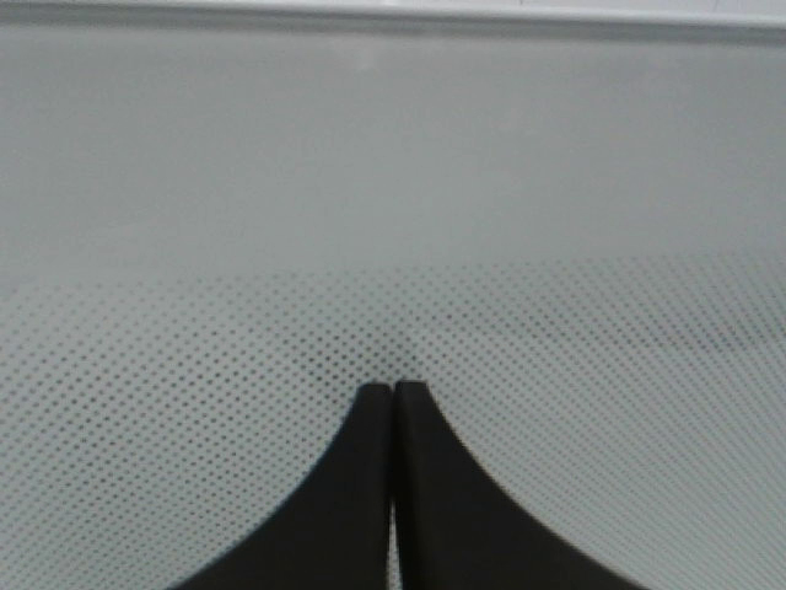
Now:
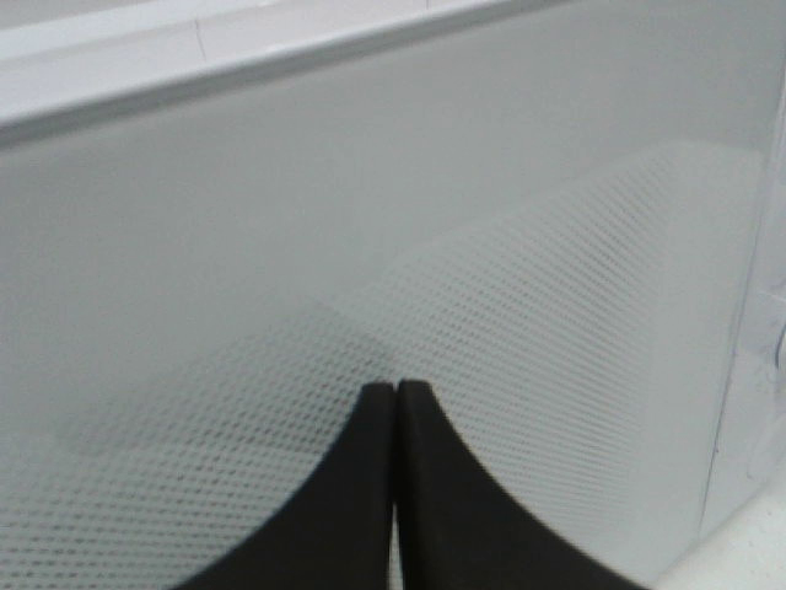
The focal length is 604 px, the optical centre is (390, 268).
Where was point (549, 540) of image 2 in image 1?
on the gripper
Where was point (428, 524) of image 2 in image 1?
on the gripper
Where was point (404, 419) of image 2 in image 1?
on the gripper
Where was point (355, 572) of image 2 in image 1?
on the gripper
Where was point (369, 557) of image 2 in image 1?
on the gripper
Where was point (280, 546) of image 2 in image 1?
on the gripper
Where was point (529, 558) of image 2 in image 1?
on the gripper
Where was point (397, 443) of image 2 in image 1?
on the gripper
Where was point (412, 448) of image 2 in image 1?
on the gripper
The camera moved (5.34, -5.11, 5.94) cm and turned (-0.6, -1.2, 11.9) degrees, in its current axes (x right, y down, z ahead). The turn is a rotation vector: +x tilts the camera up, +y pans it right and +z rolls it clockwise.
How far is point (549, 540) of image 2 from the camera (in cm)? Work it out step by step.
In image 1: it moves with the camera, so can't triangulate
Depth by eye ≈ 6.8 cm
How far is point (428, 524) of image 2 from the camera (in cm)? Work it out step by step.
In image 1: it moves with the camera, so can't triangulate
Depth by eye ≈ 7.2 cm
